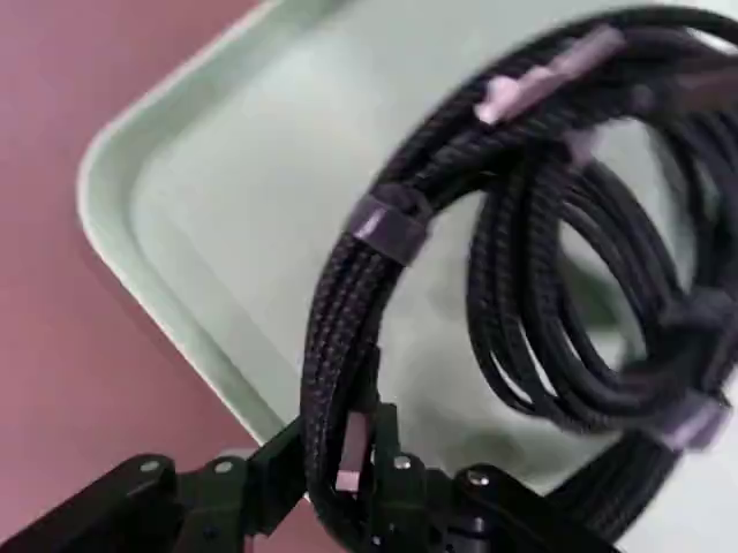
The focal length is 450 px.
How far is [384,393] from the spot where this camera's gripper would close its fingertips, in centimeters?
4.2

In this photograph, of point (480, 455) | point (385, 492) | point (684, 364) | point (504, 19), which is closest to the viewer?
point (385, 492)

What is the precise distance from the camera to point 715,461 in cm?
20.3

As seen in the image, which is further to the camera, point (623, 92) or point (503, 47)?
point (503, 47)

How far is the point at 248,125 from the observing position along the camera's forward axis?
0.588 feet

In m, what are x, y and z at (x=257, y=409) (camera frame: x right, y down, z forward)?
(-0.049, 0.055, 0.193)

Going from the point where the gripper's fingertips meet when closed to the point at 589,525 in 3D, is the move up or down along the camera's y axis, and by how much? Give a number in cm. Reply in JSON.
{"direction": "down", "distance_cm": 2.3}

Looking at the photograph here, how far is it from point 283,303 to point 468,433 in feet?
0.329

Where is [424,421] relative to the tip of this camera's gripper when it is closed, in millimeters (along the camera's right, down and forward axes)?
(32, 11, 42)

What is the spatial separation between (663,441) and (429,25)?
0.559ft

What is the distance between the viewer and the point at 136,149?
0.574ft

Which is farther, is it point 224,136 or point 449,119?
point 224,136

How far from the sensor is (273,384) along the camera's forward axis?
0.194 metres

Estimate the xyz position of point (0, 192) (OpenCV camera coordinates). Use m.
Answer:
(-0.151, -0.037, 0.181)

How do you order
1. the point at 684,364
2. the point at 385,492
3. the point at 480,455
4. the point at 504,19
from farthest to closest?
1. the point at 480,455
2. the point at 504,19
3. the point at 684,364
4. the point at 385,492

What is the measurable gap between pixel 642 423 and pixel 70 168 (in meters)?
0.229

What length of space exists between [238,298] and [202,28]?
0.358ft

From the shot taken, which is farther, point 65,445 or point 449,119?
point 65,445

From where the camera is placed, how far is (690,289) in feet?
0.487

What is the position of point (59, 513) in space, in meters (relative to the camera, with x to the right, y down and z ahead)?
(-0.061, 0.045, 0.087)

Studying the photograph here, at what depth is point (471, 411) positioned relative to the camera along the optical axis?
0.649 ft

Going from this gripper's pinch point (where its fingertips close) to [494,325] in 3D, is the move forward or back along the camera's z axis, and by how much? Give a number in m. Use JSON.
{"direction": "back", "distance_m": 0.023}

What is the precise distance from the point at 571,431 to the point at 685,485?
0.366ft

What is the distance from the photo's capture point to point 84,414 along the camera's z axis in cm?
19.4

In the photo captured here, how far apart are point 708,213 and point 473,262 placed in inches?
3.41

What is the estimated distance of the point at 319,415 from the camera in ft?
0.397

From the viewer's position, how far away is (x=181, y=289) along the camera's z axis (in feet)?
0.614
